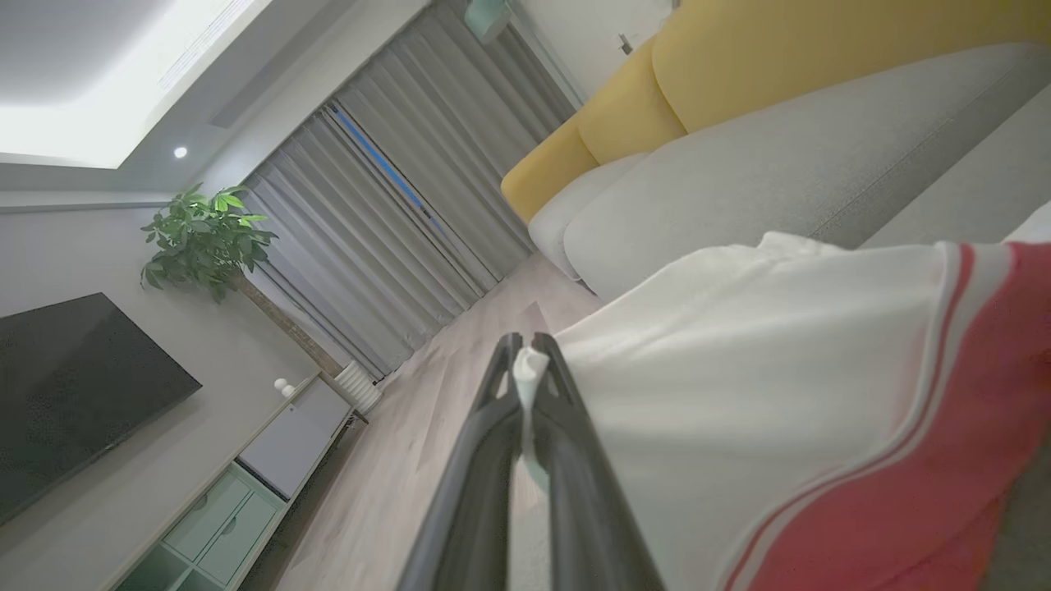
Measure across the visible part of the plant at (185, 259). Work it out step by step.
Actual size ≈ 71.0 cm
Endpoints: (154, 286), (241, 213)
Size in the image = √((241 − 154)² + (286 − 213)²) = 114 px
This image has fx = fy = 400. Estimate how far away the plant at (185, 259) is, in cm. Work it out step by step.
Depth = focal length × actual size ÷ size in the image = 400 × 71.0 ÷ 114 = 249.1 cm
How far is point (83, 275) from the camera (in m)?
2.08
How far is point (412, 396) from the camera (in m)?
2.51
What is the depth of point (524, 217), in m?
2.74
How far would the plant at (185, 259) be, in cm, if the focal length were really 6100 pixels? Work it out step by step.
Depth = focal length × actual size ÷ size in the image = 6100 × 71.0 ÷ 114 = 3799.1 cm
